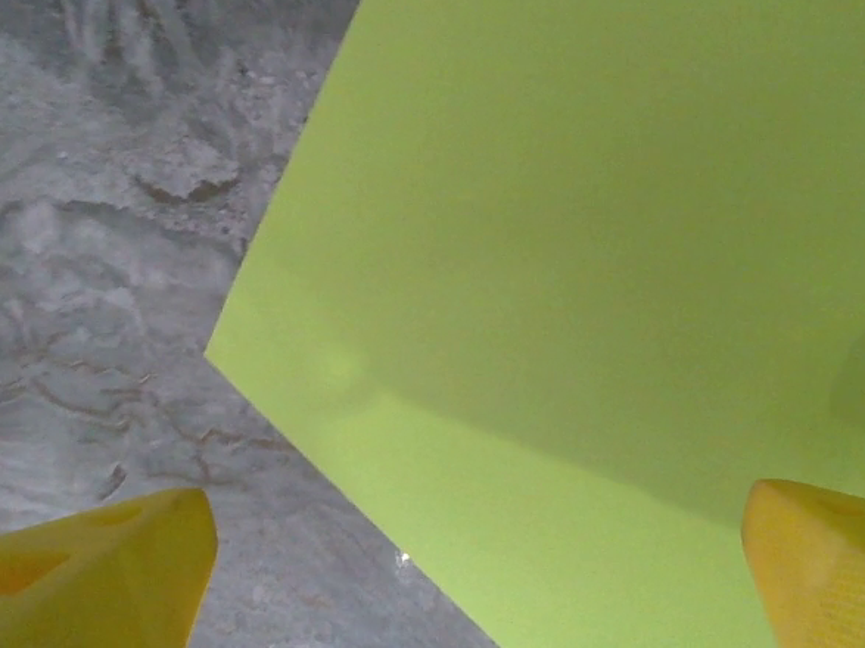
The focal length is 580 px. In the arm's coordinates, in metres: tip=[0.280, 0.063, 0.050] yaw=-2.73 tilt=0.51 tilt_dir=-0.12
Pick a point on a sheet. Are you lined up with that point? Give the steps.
Sheet: pixel (619, 208)
Spot straight below the gripper: (552, 426)
Offset right in the image ≈ 0.014 m
Offset up in the image ≈ 0.047 m
Image right, in the arm's axes = (cos(yaw), sin(yaw)) = (cos(-2.73), sin(-2.73)) = (-0.916, -0.400)
Image up, in the arm's axes = (-sin(yaw), cos(yaw)) = (0.400, -0.916)
Move = offset right * image right + offset up * image up = 0.014 * (-0.916, -0.400) + 0.047 * (0.400, -0.916) = (0.006, -0.049) m
Target = tip + move = (0.280, 0.063) + (0.006, -0.049) = (0.286, 0.014) m
Length of the move = sqrt(0.006^2 + (-0.049)^2) = 0.049 m
Lined up (within 0.02 m)? 0.049 >= 0.02, so no
